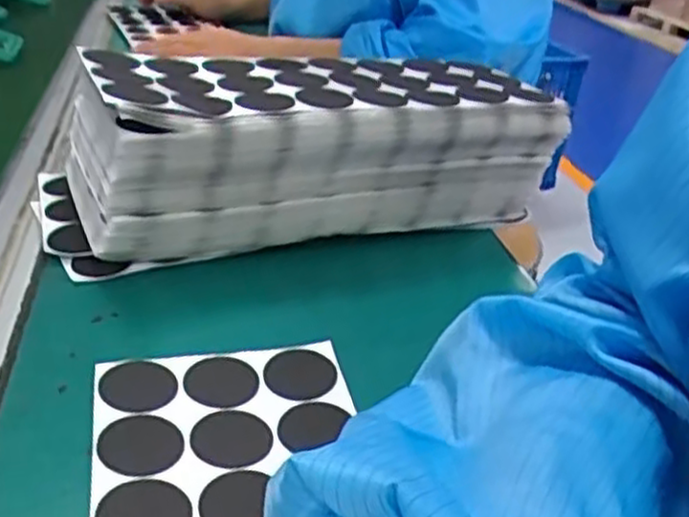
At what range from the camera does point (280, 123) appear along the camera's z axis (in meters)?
0.421

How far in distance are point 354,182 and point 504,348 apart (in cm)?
18.5

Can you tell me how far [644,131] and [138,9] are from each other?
0.957 meters

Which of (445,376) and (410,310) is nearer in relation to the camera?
(445,376)

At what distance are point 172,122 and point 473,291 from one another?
20.8 cm

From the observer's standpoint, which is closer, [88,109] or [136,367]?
[136,367]

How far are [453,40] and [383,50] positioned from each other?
0.252 feet

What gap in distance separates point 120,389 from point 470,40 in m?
0.510

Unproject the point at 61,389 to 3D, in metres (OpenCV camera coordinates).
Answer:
(-0.129, 0.059, 0.342)

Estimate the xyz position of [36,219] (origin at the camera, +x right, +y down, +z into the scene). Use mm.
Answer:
(-197, -25, 481)

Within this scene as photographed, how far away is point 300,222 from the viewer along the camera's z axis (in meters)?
0.472

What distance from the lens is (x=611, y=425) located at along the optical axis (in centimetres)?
25.7

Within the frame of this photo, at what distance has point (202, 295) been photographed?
1.411 ft

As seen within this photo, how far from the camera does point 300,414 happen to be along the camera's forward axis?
0.346 m

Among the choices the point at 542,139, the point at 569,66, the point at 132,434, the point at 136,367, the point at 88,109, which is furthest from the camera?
the point at 569,66

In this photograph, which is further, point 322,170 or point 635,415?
point 322,170

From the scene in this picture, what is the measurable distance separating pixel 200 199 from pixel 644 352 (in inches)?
9.84

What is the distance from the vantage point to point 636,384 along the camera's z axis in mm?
277

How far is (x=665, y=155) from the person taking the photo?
0.289 meters

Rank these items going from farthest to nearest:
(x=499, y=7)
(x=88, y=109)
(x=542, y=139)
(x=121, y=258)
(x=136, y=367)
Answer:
1. (x=499, y=7)
2. (x=542, y=139)
3. (x=88, y=109)
4. (x=121, y=258)
5. (x=136, y=367)

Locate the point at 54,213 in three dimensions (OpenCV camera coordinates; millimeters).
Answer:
(-187, -29, 484)

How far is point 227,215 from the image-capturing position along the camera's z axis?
44.1cm

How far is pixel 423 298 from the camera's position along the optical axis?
46.1cm
